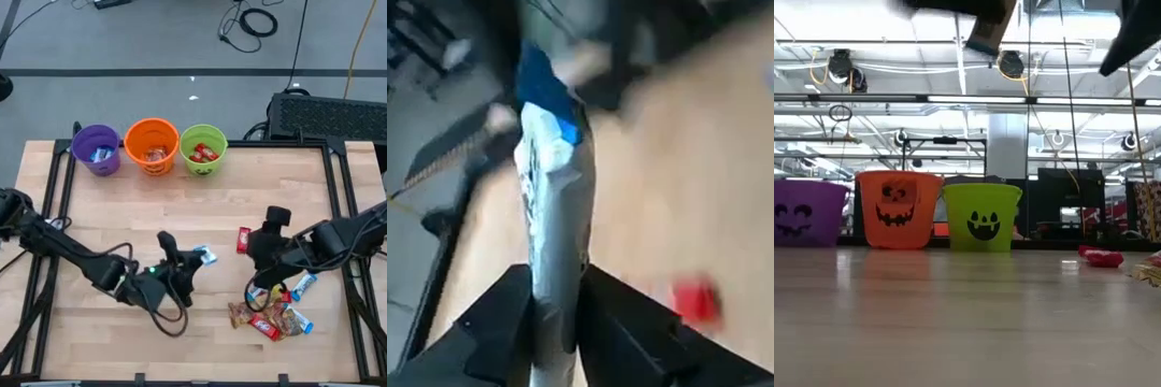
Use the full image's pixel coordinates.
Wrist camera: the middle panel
- point 399,284 camera depth: 274.8 cm.
- est. distance point 399,284 to the candy at 552,221: 294.5 cm.
- the candy at 552,221 camera range: 8.1 cm.
- line length point 693,342 to point 429,133: 414.9 cm.
- less depth (point 504,198 vs point 692,268): Point 692,268.
